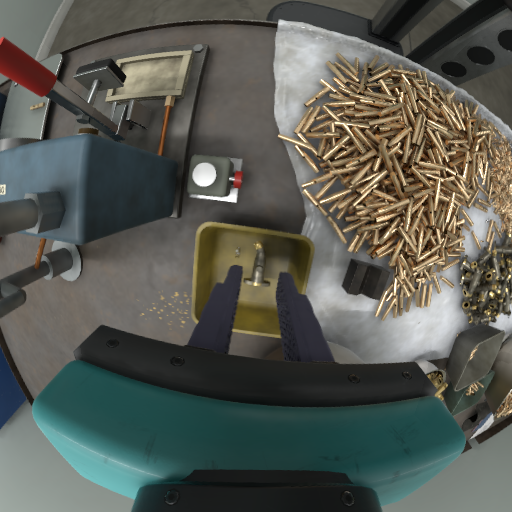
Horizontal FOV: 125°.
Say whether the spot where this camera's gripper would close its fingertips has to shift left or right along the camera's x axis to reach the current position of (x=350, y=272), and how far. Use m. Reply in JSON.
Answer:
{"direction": "right", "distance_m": 0.109}

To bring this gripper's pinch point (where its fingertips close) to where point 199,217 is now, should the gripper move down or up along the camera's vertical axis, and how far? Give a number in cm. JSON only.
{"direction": "up", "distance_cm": 6.7}

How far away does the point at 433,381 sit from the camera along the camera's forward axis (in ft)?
0.81

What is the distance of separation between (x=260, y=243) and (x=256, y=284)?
0.04 m

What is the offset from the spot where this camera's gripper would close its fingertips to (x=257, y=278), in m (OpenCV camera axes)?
(-0.002, 0.002, 0.043)

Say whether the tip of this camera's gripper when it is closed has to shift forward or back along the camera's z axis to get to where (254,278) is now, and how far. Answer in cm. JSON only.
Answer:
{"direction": "forward", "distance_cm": 4.4}

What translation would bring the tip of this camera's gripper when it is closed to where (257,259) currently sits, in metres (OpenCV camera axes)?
(-0.002, -0.019, 0.040)

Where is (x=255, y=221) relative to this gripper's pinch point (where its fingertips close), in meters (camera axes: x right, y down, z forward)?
(-0.004, -0.061, 0.056)

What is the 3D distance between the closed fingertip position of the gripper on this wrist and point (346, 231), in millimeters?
123

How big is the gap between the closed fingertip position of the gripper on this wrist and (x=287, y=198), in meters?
0.10

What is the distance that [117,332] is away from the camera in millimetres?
71

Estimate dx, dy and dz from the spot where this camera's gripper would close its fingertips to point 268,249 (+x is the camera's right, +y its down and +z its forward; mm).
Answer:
(11, -30, 62)

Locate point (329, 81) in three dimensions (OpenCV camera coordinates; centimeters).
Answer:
(8.7, -20.7, 21.5)

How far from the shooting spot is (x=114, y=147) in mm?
114

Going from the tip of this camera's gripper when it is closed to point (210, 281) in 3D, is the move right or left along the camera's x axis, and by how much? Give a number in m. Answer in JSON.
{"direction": "left", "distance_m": 0.058}

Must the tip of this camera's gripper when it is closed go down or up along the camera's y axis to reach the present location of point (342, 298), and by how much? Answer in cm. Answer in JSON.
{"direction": "down", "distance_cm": 3.3}

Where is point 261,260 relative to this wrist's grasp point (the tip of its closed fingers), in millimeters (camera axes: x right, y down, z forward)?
(3, -18, 39)

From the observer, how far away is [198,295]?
0.797ft
